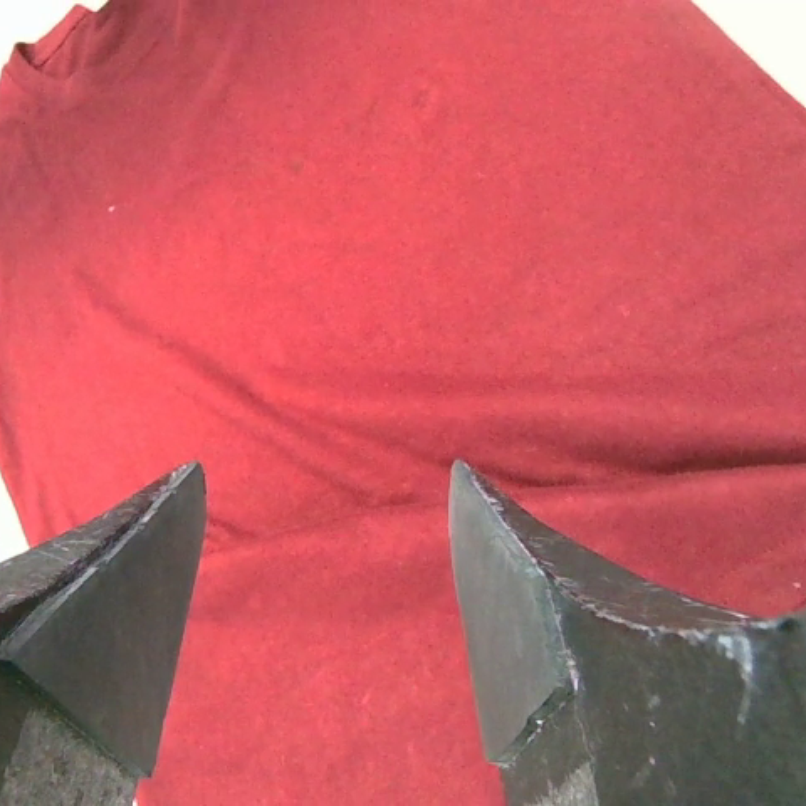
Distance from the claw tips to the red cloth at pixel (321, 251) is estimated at 21.3 centimeters.
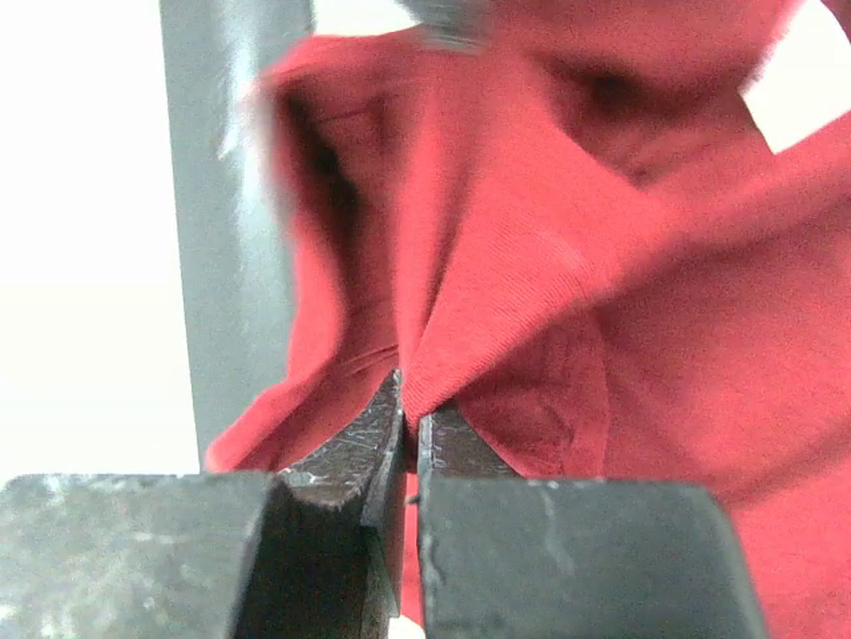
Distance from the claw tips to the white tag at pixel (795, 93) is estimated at 13.6 centimeters.
